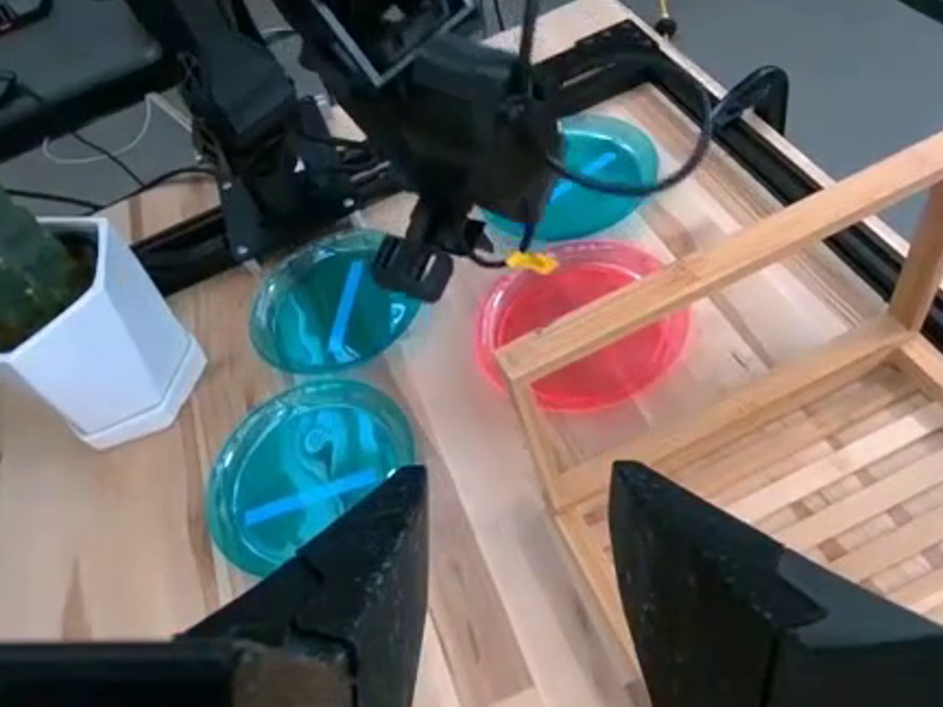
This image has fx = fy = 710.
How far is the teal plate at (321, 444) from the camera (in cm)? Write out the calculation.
Actual span ~ 15.8 cm
Opposite edges: (211, 531), (385, 396)
Span in the image = sqrt((385 - 211)**2 + (531 - 396)**2) = 220 px
Depth = focal length * actual span / span in the image = 710 * 15.8 / 220 = 51.0 cm
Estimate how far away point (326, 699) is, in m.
0.052
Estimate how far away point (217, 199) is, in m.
0.734
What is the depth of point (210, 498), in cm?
52.0
